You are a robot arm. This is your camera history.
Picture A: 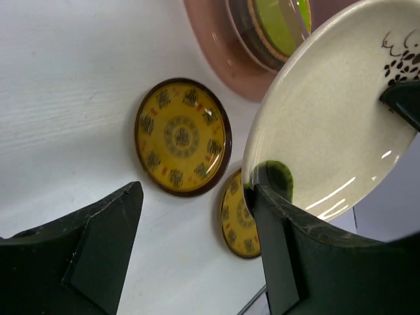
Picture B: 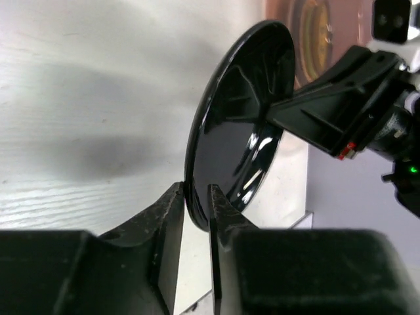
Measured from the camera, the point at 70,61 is 7.9 inches away.
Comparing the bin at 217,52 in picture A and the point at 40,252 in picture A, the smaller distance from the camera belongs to the point at 40,252 in picture A.
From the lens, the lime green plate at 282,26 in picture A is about 14.7 inches away.
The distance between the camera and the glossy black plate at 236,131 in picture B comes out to 8.2 inches.
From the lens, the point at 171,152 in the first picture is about 12.8 inches away.
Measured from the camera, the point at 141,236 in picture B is 2.9 inches away.
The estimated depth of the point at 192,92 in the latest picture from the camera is 12.7 inches.
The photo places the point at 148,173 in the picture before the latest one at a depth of 11.6 inches.
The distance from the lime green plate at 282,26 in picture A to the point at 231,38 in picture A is 3.0 inches.
